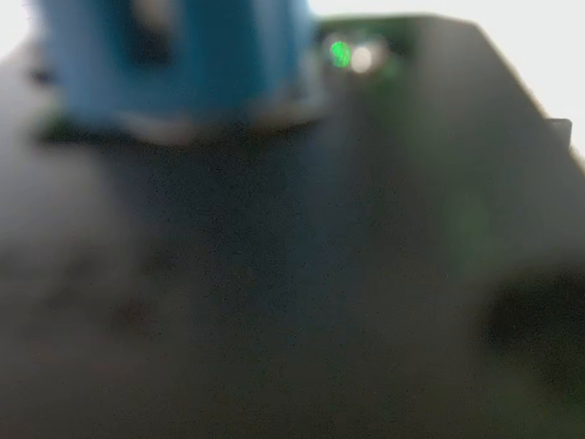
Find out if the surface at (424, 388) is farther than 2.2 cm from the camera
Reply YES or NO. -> YES
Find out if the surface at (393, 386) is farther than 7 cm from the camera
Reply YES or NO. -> NO
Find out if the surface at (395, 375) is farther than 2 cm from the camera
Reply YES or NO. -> YES
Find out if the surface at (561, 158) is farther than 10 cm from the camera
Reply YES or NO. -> NO
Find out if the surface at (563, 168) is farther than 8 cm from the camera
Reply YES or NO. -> NO
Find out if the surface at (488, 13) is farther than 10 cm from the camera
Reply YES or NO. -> YES
